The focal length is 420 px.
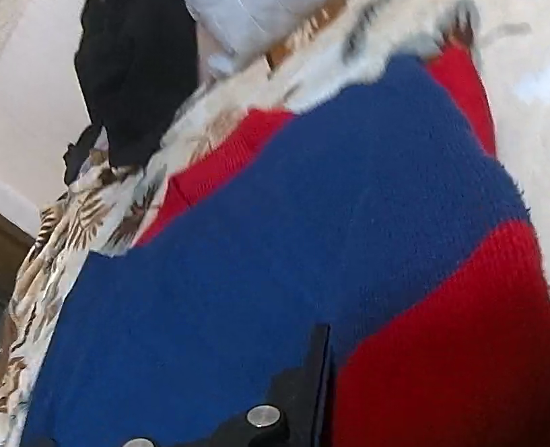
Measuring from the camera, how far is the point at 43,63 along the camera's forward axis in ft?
3.187

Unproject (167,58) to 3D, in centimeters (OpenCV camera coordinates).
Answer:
(-18.0, -25.9, 61.4)

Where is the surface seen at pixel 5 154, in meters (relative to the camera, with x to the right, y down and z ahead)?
(-0.946, -0.232, 1.199)

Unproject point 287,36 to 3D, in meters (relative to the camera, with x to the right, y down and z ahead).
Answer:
(0.008, -0.213, 0.442)

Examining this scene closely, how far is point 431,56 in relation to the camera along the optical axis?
244mm

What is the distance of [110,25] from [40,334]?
22.53 inches

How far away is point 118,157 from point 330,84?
1.557ft

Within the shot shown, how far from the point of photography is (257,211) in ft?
0.721

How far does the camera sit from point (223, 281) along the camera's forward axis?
0.694 ft

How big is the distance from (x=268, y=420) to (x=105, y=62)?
73.3 cm

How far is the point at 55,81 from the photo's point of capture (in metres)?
1.011

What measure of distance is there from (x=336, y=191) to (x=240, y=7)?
345mm

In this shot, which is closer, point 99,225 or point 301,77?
point 301,77

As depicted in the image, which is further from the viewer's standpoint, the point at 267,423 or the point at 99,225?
the point at 99,225

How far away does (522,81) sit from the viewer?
0.551 feet

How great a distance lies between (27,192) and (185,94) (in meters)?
1.026

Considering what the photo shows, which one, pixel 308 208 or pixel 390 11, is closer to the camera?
pixel 308 208

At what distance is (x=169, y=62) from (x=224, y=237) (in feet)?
1.611

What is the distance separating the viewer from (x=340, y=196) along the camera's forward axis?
17.9 centimetres

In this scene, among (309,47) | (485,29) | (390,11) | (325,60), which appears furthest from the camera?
(309,47)

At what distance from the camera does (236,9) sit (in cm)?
43.0

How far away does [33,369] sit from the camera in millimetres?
519

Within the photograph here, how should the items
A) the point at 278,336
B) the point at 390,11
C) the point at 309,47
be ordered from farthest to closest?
the point at 309,47 > the point at 390,11 > the point at 278,336
